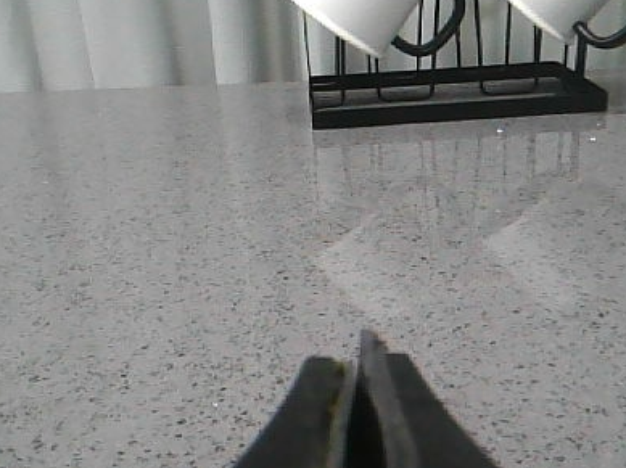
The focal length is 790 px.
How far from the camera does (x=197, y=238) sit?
1.364ft

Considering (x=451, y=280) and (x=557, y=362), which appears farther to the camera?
(x=451, y=280)

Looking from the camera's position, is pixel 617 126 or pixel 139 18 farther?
pixel 139 18

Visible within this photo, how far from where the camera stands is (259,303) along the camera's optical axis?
343 mm

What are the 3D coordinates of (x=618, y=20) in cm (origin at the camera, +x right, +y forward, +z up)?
(28.4, 72.1, 19.9)

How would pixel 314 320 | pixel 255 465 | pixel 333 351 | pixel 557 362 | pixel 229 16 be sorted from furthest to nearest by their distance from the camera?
1. pixel 229 16
2. pixel 314 320
3. pixel 333 351
4. pixel 557 362
5. pixel 255 465

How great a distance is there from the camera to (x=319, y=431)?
0.09m

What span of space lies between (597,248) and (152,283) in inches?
8.23

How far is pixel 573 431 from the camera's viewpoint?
246mm

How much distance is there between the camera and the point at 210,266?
38.2cm

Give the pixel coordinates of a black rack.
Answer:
[457, 92]

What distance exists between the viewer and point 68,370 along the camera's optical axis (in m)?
0.30

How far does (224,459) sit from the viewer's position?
248 mm

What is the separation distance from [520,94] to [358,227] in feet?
0.94

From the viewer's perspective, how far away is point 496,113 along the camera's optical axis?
0.59 meters

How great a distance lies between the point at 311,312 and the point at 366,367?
0.22 metres

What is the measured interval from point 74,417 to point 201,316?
0.07 m

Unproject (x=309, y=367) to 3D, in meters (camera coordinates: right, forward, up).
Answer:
(0.000, 0.114, -0.019)
